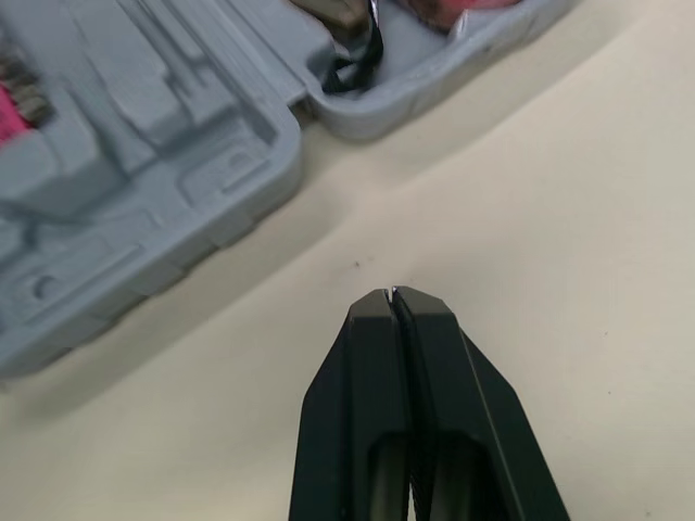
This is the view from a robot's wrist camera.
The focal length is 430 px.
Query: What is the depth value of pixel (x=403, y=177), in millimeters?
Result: 137
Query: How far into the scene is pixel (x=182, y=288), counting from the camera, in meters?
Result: 0.131
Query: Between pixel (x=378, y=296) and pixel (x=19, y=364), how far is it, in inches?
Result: 3.9
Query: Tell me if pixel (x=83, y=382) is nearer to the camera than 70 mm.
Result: No.
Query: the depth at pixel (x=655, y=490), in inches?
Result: 4.2
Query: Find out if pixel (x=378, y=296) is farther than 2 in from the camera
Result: Yes.
